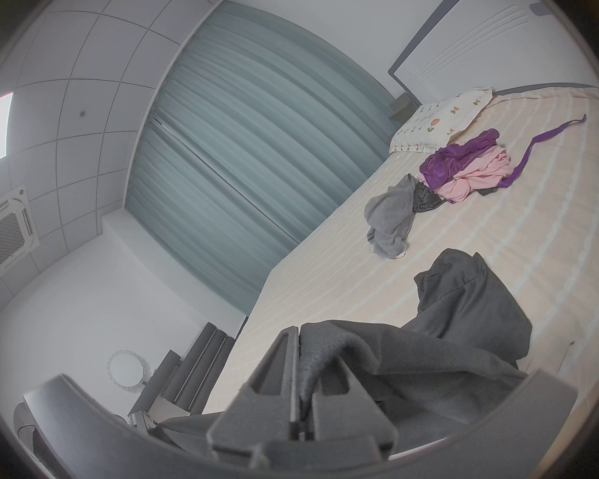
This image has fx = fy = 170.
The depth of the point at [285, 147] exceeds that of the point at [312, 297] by 0.81 m.
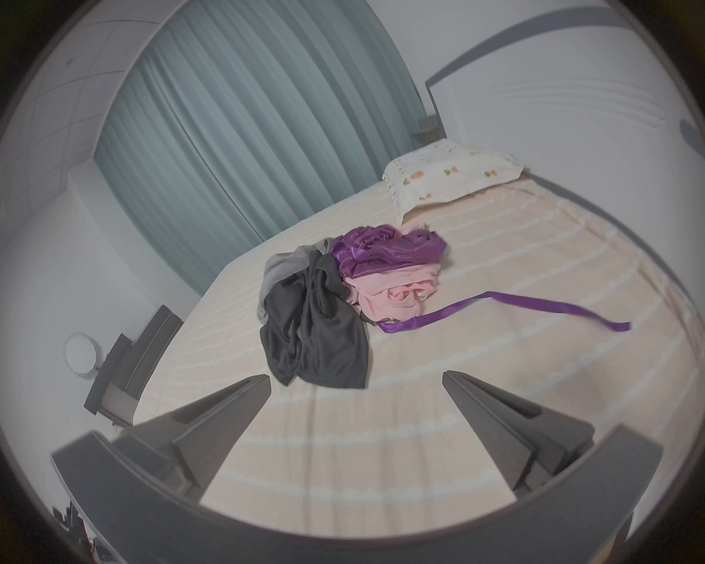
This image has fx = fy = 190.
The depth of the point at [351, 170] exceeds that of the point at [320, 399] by 1.04 m.
